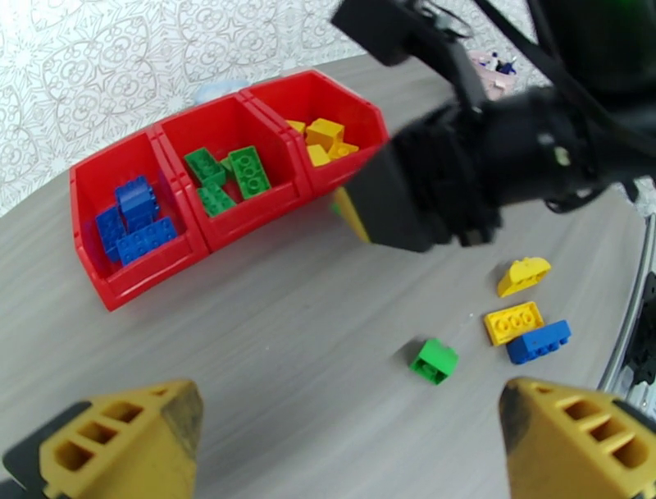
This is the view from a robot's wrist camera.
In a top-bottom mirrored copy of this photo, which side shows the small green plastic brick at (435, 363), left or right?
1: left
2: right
2

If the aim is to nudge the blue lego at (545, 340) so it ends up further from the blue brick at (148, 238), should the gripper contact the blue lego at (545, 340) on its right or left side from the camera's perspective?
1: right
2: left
2

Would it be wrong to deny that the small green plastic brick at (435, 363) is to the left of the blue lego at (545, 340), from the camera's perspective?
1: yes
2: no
1

